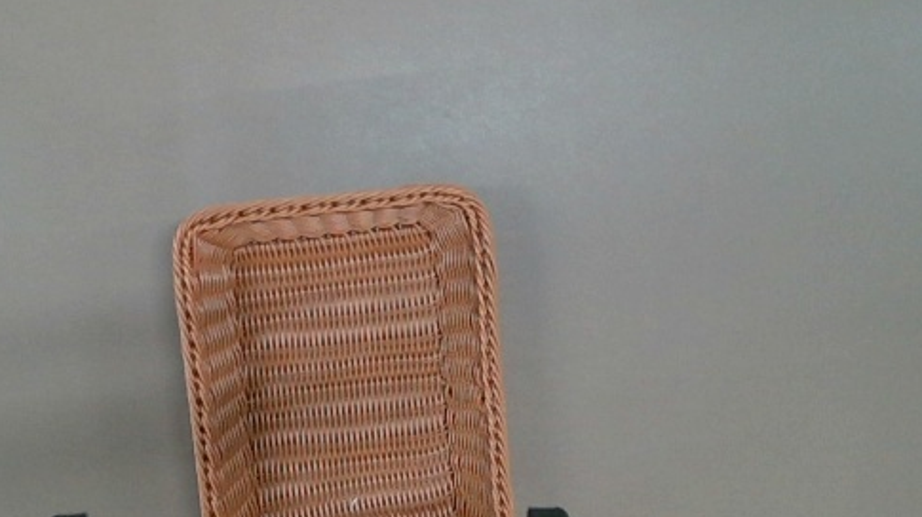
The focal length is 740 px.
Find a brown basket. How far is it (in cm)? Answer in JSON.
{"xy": [337, 314], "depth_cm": 61.7}
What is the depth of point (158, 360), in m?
0.62
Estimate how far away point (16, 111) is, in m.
0.61
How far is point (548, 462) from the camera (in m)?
0.64
